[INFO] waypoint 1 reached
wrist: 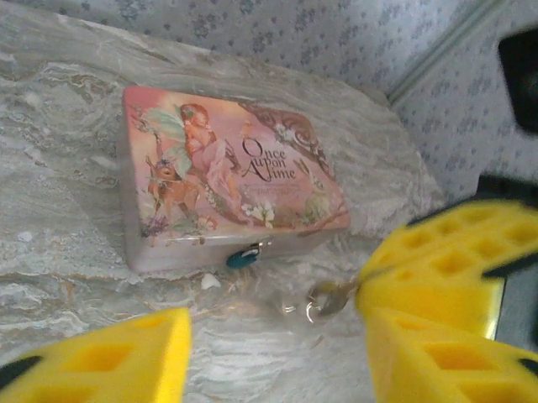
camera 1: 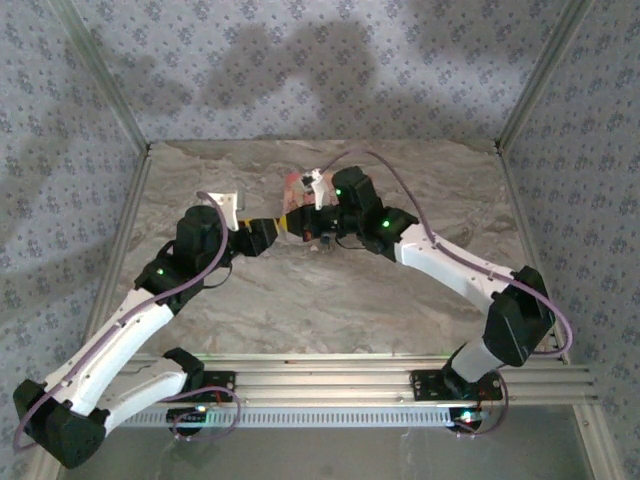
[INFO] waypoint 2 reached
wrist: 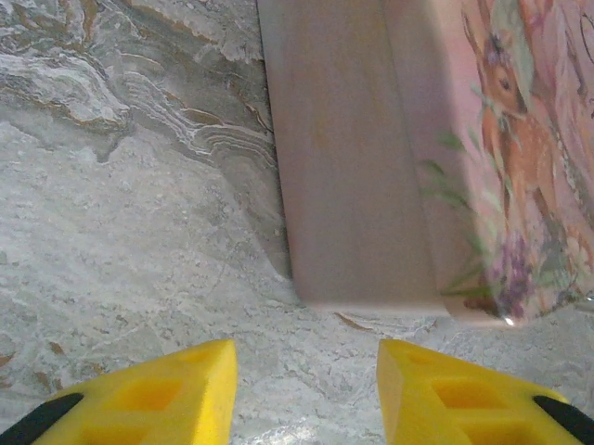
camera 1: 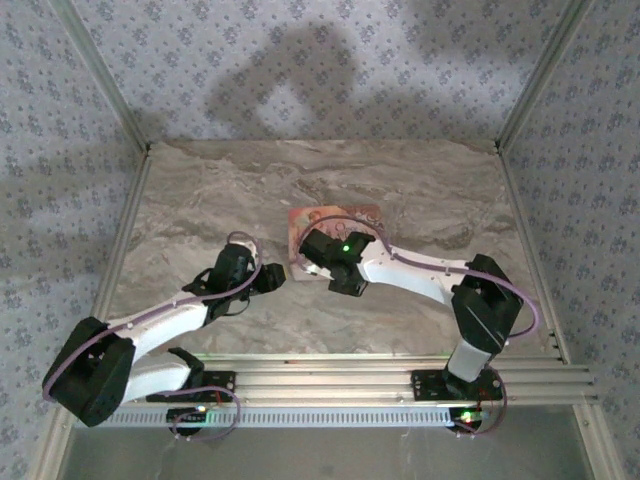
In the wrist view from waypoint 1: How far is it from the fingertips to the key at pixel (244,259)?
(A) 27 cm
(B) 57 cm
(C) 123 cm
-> A
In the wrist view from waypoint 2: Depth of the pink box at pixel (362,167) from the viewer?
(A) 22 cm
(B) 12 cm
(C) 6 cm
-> B
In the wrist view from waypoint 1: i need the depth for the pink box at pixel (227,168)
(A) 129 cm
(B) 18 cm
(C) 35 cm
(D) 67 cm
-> C
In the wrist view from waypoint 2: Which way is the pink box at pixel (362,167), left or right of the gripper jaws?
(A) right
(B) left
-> A
